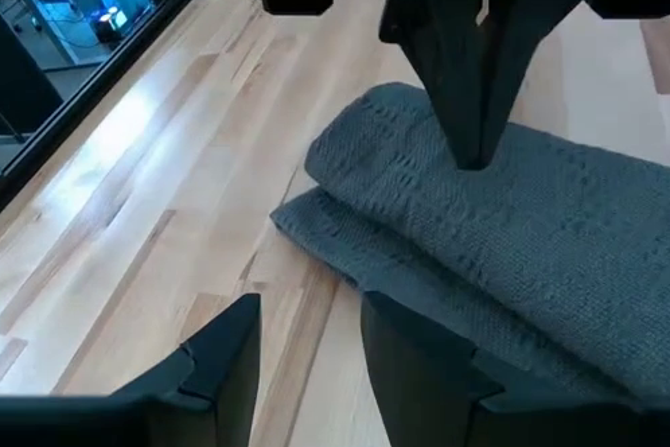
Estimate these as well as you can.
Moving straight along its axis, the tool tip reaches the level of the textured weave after 7 cm.
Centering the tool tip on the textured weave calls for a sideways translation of 10 cm right.
